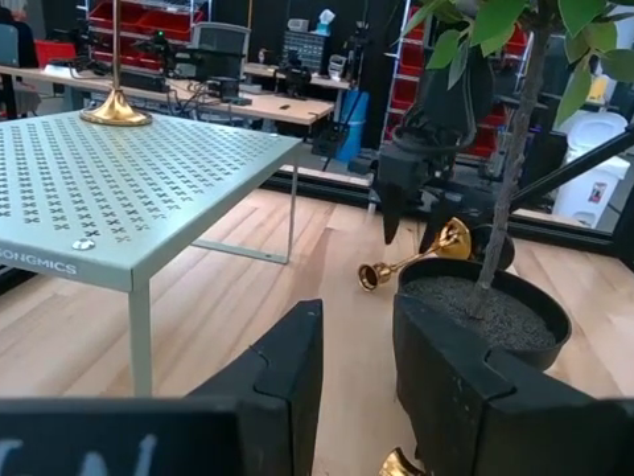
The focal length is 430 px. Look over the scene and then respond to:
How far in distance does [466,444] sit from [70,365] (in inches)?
13.32

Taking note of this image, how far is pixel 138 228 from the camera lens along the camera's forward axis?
0.209 meters

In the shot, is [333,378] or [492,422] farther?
[333,378]

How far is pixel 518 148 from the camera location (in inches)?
10.37

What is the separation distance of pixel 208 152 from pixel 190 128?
0.095 metres

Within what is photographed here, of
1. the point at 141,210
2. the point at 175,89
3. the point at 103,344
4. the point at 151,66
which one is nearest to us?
the point at 141,210

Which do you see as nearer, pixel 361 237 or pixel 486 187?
pixel 486 187

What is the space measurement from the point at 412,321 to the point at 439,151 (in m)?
0.354

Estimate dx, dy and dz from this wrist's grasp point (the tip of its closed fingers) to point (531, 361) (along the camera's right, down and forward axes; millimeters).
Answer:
(123, 57, 154)

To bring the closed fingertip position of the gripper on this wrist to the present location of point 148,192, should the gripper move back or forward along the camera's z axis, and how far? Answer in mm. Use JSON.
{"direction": "forward", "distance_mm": 149}

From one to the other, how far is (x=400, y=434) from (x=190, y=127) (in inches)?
13.68

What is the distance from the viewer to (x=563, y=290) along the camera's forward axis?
1.840 ft

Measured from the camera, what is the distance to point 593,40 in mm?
243

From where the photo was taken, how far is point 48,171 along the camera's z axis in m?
0.269

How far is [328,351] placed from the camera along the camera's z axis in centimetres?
38.1

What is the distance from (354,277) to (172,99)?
1783 millimetres

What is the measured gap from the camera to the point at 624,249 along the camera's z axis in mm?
677

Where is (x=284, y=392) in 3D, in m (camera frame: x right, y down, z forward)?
(-0.005, 0.022, 0.061)

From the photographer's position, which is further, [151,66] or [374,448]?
[151,66]

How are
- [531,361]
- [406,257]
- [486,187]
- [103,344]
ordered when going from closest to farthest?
[531,361], [103,344], [486,187], [406,257]

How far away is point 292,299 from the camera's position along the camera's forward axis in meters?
0.451

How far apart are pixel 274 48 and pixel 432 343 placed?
501.3 cm

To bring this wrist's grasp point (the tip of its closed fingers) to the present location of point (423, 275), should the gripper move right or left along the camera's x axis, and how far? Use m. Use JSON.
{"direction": "right", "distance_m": 0.076}

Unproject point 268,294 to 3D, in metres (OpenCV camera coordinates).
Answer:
(-0.051, 0.059, 0.453)

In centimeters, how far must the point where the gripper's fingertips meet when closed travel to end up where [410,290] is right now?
22.8

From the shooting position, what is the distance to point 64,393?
0.299 metres

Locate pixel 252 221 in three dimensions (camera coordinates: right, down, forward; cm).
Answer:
(-9.3, -2.4, 62.6)
